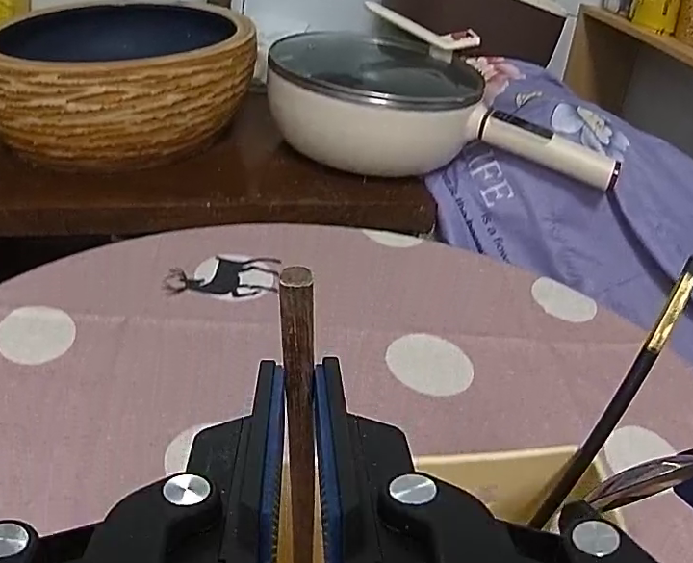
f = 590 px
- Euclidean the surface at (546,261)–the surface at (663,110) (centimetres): 66.5
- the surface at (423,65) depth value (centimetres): 72.1
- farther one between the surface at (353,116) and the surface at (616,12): surface at (616,12)
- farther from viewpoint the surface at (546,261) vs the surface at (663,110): surface at (663,110)
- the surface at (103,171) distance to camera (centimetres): 64.8
